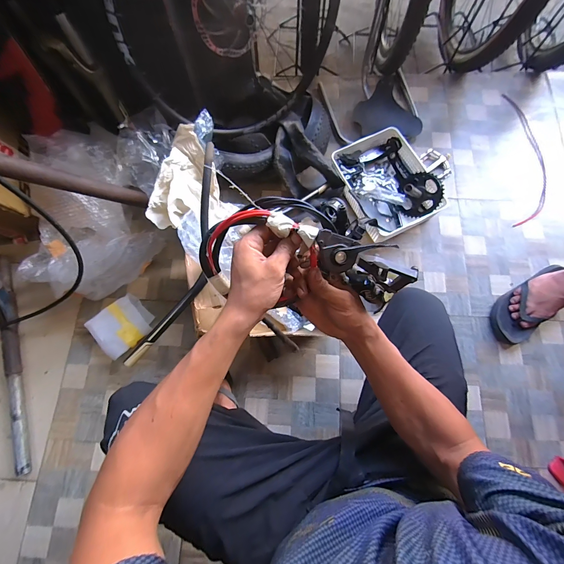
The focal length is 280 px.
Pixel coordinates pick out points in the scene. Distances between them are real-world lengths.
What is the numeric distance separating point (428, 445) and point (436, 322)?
25.6 centimetres

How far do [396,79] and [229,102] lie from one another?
2.062 feet

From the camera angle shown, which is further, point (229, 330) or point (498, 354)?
point (498, 354)

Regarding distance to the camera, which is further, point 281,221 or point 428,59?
point 428,59

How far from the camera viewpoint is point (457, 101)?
42.88 inches

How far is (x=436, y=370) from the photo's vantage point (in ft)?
1.705

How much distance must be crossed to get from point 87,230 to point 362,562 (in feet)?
3.286

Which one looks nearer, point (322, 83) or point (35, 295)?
point (35, 295)

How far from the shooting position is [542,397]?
0.792m

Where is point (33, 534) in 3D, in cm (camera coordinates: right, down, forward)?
(-62.3, 63.2, 71.0)

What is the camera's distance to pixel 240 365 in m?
0.817

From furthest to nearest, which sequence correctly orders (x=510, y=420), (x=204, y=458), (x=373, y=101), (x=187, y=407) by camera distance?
1. (x=373, y=101)
2. (x=510, y=420)
3. (x=204, y=458)
4. (x=187, y=407)

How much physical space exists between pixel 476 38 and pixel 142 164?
1.265 metres

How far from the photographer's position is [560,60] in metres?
1.012

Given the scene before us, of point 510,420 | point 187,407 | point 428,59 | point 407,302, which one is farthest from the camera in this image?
point 428,59

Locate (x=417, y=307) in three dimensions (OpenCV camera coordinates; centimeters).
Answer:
(27.9, 5.3, 58.5)

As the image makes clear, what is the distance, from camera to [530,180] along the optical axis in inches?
38.11

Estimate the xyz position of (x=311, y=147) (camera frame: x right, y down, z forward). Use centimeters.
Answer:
(9.1, -41.1, 86.8)

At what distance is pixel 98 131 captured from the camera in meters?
0.894

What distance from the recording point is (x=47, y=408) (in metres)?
0.817

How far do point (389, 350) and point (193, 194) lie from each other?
56.1cm

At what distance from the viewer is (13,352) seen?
815 millimetres

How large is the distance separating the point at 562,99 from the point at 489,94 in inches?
10.15
